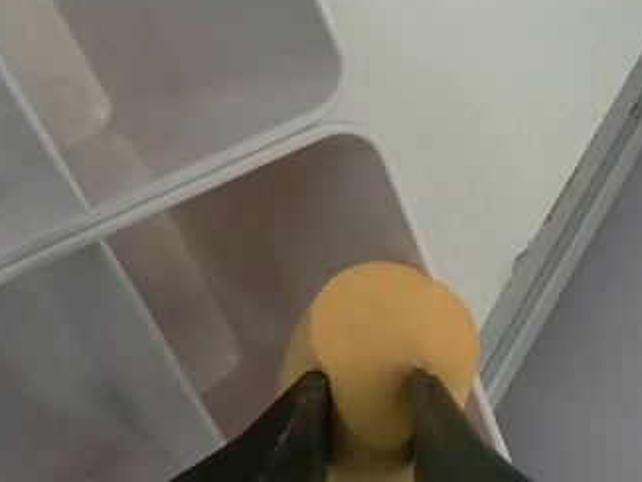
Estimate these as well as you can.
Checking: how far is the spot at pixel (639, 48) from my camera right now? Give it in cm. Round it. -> 35 cm
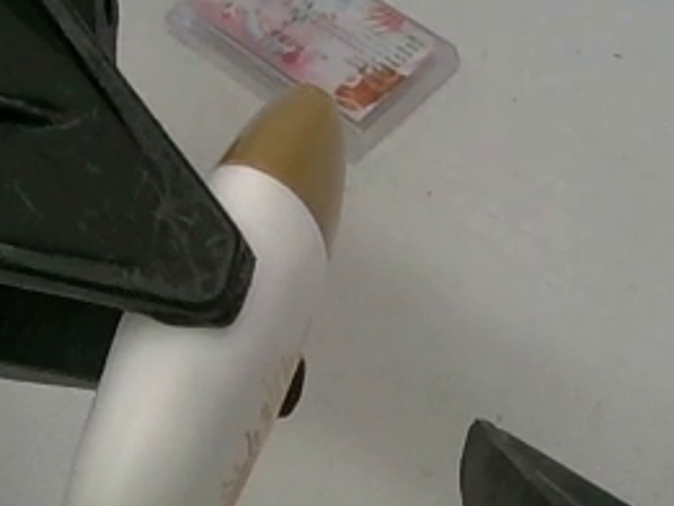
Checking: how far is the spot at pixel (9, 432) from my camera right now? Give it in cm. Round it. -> 37 cm
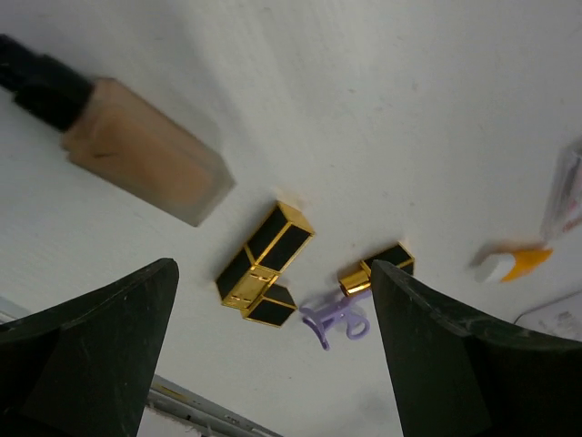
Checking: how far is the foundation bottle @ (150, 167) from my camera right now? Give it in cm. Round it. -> 16 cm
